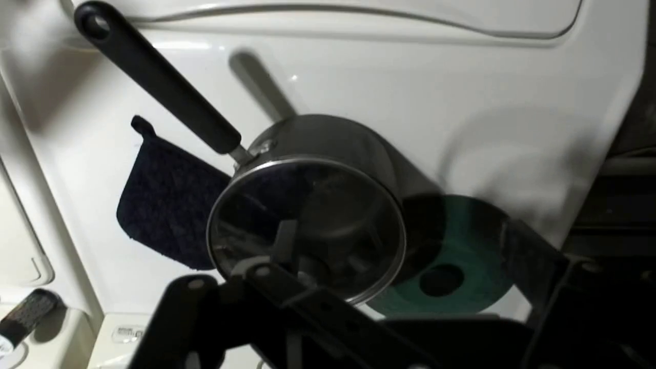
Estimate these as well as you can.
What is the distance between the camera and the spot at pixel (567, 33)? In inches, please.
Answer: 14.4in
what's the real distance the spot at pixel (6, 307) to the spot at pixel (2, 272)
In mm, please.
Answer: 85mm
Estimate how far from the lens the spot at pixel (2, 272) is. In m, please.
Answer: 0.554m
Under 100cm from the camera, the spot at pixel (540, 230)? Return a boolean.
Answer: True
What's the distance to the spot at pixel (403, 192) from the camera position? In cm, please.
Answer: 47.3cm
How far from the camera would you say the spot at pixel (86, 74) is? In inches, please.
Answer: 15.8in
